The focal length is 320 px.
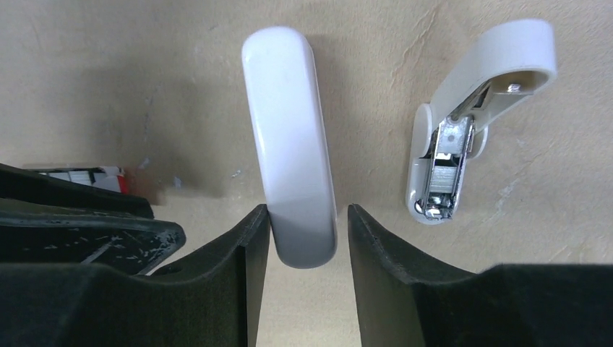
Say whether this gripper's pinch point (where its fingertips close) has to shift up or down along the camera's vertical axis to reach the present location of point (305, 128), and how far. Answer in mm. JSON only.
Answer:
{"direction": "up", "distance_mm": 36}

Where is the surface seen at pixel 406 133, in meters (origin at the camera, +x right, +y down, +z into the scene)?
(0.050, -0.024, 0.167)

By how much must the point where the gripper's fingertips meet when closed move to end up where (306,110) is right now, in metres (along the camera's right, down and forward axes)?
(-0.001, -0.043, -0.024)

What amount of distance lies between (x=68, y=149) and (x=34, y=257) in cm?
10.1

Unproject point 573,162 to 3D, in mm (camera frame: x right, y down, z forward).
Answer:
(139, -9, 166)

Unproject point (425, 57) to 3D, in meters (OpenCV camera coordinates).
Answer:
(0.056, -0.060, 0.155)

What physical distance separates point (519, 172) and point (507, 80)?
9.4 centimetres

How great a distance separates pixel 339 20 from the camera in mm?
152

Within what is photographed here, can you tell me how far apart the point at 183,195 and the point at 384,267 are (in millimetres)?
148

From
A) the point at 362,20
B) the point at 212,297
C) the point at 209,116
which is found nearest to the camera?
the point at 212,297

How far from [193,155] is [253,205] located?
0.045 m

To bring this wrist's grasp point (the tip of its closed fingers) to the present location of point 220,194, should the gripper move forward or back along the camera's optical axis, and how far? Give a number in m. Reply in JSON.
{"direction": "forward", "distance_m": 0.037}

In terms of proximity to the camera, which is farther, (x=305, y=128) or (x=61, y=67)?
(x=61, y=67)

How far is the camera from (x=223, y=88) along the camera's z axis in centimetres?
16.7

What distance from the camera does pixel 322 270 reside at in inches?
7.80

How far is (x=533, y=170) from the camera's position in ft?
0.553

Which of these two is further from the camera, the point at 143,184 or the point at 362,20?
the point at 143,184

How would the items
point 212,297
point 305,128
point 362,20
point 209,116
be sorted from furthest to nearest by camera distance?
point 209,116 → point 362,20 → point 305,128 → point 212,297

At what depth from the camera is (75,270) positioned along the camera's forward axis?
0.034 m

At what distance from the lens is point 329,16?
0.152m

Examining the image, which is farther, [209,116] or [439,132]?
[209,116]

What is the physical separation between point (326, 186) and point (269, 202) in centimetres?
2.6

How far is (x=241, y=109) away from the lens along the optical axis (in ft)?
0.556

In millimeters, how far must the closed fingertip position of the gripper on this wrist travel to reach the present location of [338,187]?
36

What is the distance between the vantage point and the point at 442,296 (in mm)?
45

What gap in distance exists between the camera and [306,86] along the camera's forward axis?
0.124m

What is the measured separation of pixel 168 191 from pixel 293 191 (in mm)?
97
